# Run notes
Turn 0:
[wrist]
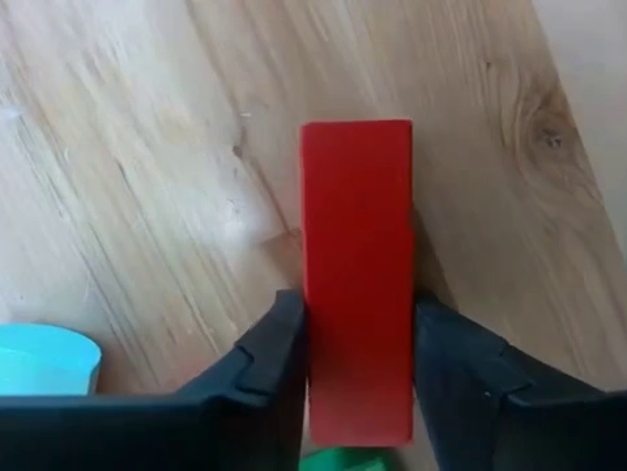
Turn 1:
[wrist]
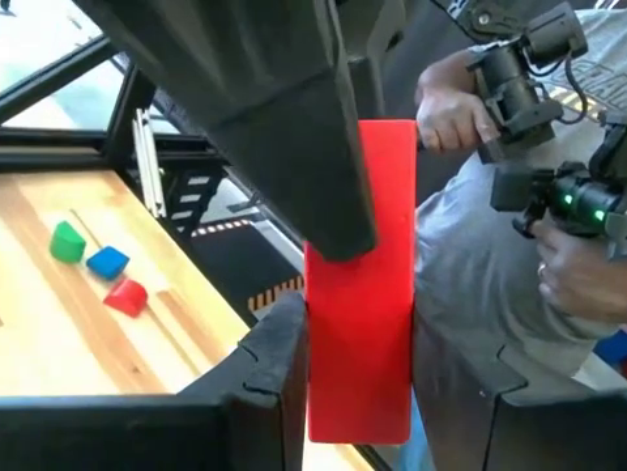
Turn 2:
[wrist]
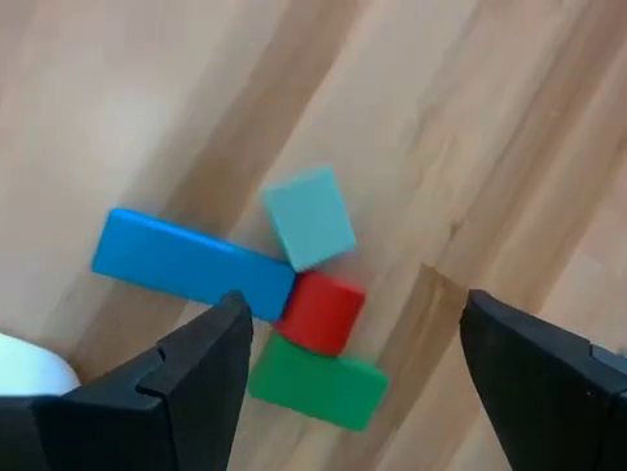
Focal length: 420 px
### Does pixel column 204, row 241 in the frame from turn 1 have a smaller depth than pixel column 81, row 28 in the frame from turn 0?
no

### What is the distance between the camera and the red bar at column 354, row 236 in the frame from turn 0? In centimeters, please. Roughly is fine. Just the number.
9

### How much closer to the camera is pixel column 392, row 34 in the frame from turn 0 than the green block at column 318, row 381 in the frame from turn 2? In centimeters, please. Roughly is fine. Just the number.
9

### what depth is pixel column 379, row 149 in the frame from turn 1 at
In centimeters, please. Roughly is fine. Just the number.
9

